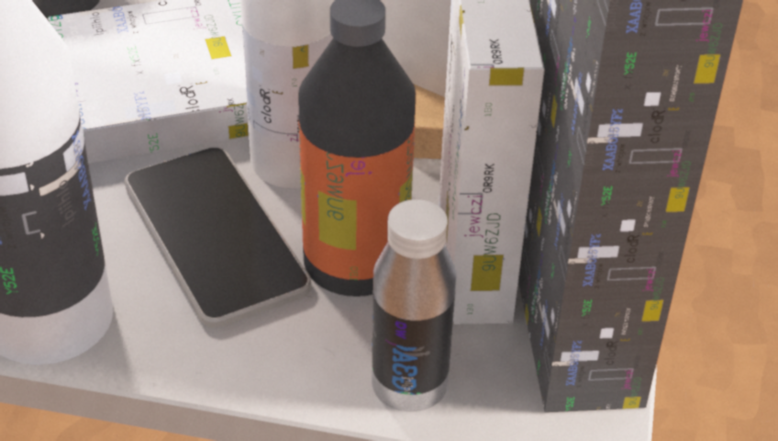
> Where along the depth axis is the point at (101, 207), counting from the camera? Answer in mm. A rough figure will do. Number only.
885
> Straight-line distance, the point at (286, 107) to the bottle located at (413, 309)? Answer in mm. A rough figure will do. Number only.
201
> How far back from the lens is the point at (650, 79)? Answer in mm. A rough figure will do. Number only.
610
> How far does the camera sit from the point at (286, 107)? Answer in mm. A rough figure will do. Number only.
856
